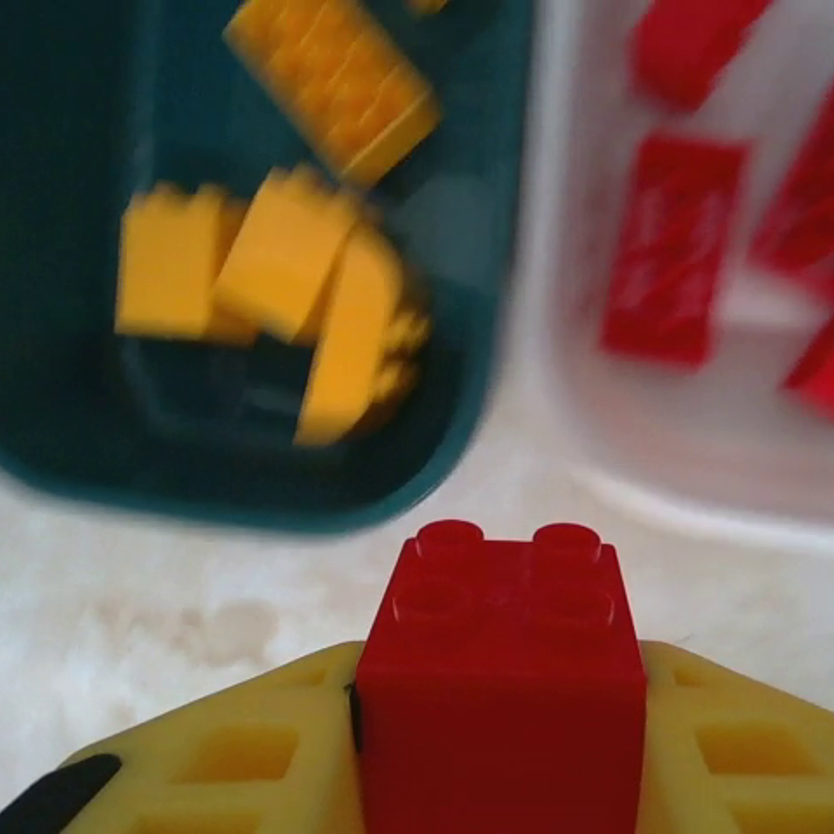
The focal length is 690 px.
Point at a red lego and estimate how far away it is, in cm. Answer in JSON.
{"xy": [501, 676], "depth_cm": 7.0}
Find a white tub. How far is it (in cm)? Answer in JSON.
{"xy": [709, 452], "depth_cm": 21.7}
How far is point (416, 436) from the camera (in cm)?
22.8
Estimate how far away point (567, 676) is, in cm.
6.9
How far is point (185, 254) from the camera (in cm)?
21.1
